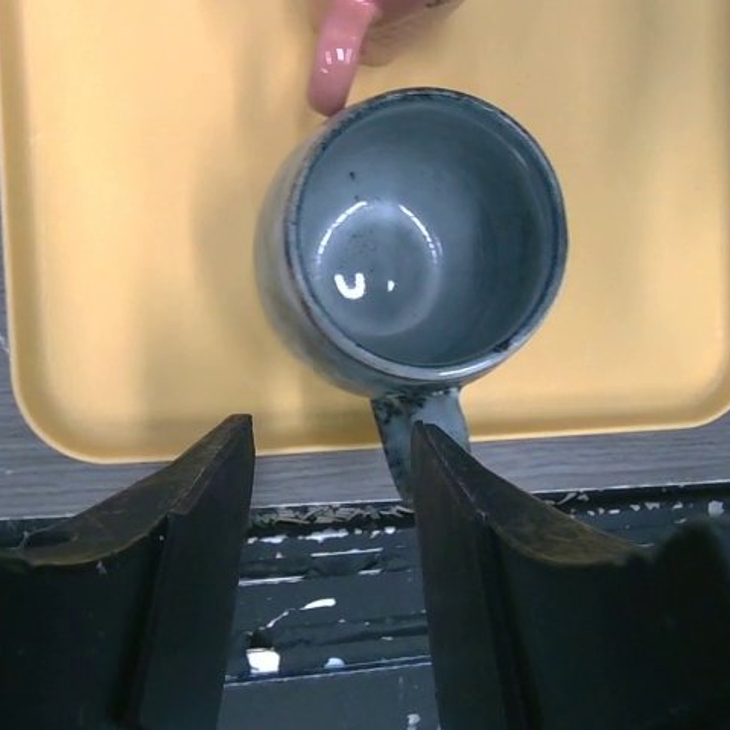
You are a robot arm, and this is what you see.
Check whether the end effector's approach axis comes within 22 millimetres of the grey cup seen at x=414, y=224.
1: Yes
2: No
2
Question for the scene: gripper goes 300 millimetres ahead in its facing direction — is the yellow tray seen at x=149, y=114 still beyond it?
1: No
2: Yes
1
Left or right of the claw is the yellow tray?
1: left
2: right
1
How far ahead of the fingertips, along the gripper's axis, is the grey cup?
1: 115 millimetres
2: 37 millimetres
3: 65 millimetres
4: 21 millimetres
1
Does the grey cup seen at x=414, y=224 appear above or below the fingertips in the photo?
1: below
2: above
2
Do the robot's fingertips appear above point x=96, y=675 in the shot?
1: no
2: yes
2
